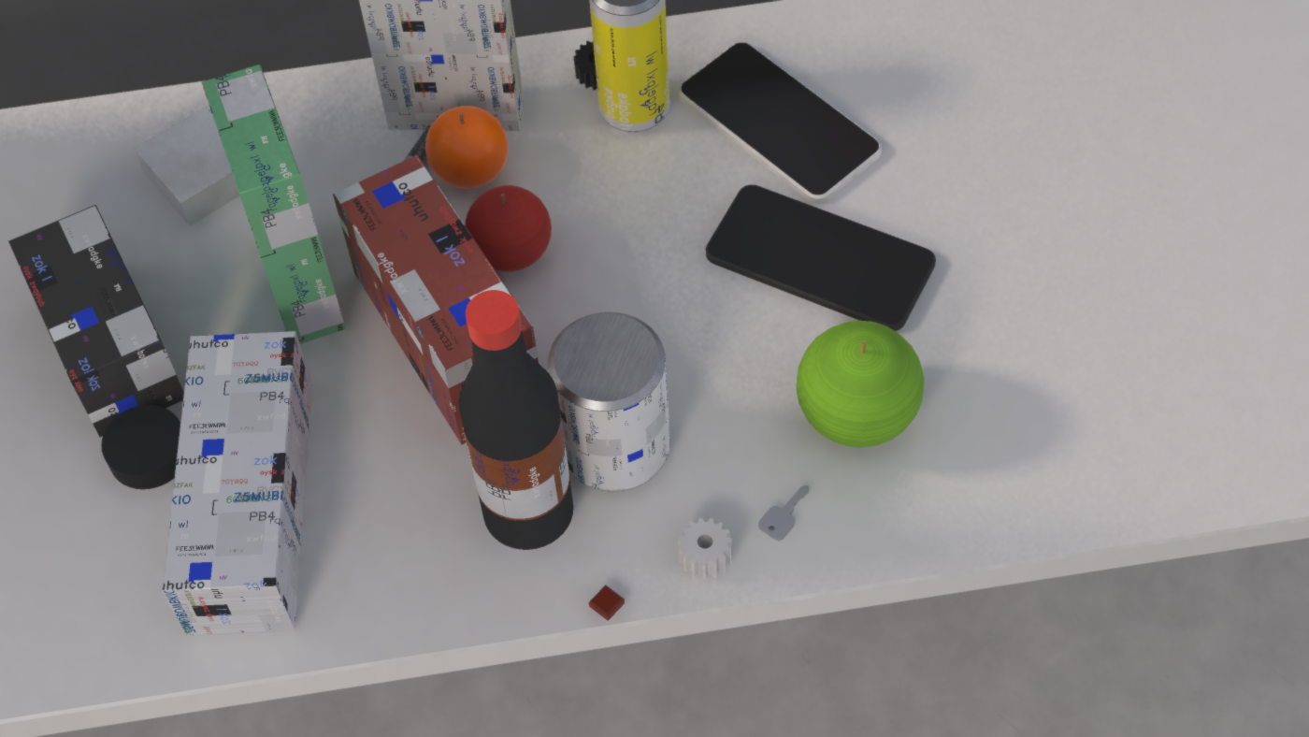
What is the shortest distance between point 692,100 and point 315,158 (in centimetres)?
28.4

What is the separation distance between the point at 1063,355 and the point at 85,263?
2.192 ft

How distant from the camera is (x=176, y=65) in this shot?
1.836 m

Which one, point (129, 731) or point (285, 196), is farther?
point (129, 731)

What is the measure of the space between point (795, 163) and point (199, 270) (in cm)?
43.7

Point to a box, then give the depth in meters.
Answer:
[239, 484], 1.269 meters

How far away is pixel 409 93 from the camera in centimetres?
147.0

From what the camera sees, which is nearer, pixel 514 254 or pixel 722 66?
pixel 514 254

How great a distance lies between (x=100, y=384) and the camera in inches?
52.17

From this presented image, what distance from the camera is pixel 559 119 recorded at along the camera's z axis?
150.6cm

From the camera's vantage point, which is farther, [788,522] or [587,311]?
[587,311]

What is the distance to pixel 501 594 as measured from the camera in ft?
4.243

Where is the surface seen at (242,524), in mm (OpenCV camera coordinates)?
(-257, 97, 1254)

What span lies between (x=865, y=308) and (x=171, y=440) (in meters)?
0.480

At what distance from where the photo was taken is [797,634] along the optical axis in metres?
2.025

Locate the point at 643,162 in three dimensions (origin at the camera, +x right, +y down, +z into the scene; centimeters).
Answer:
(-0.8, -15.2, 148.1)

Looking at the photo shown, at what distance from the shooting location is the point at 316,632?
4.210ft

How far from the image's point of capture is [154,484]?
1342 mm
